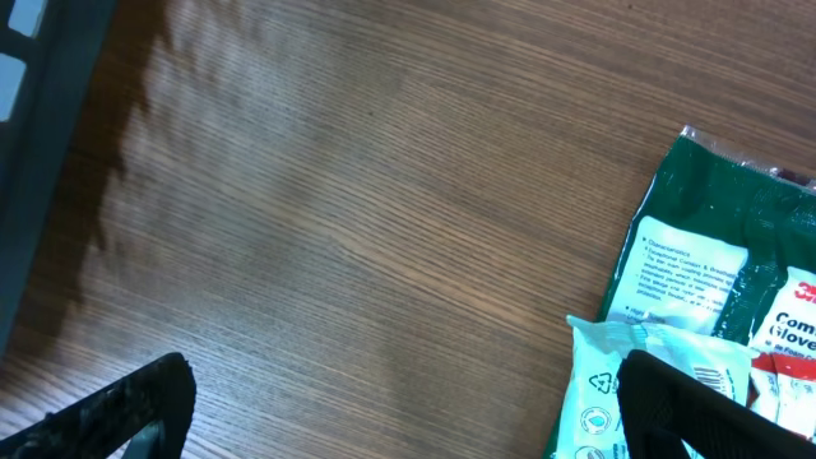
**Starting a slow upward pan at the bottom of the picture, which would a viewer see before the other: the green packet at (715, 278) or the package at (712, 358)? Answer in JSON.**
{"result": "the package"}

**Pulling a blind down over this picture from the top, which disappears first: the green packet at (715, 278) or the package? Answer in JSON.**
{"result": "the green packet"}

**Sliding the package straight sideways out of the frame, which way is the longer trip, left or right? Answer in JSON.**
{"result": "left"}

